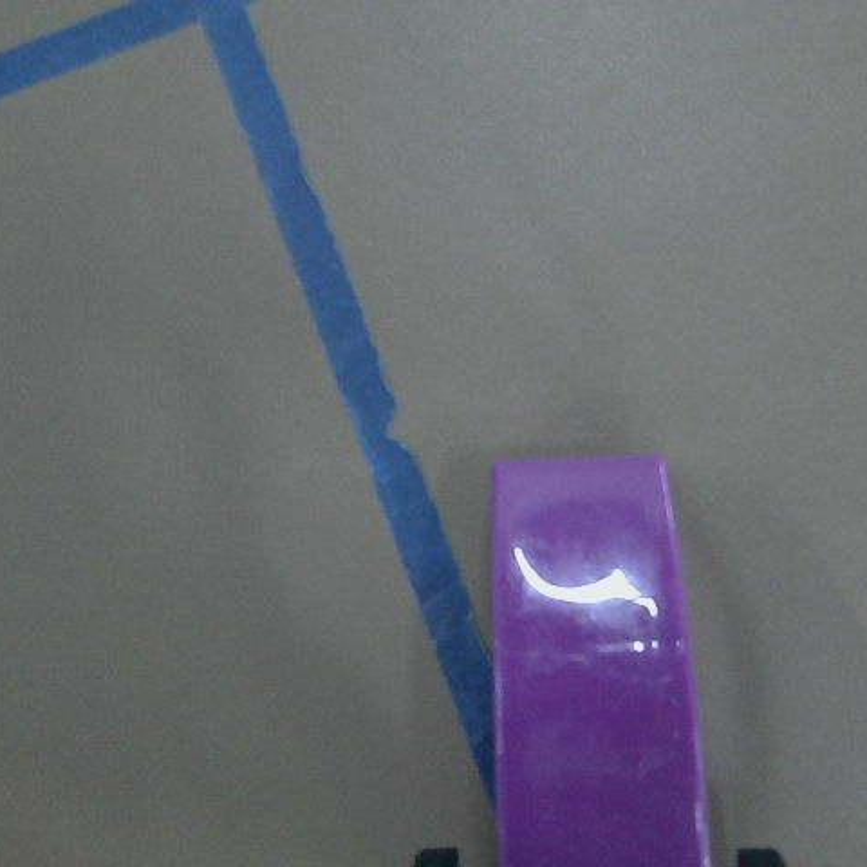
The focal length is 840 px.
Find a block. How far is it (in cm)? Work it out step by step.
Location: (593, 667)
Edge pixels: (495, 665), (690, 661)
Span in the image = √((690 − 495)² + (665 − 661)²) = 195 px
Physical span ≈ 3.2 cm
Depth = focal length × physical span ÷ span in the image = 840 × 3.2 ÷ 195 = 13.8 cm
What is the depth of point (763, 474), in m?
0.165
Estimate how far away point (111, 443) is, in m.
0.166
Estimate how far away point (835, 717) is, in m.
0.159
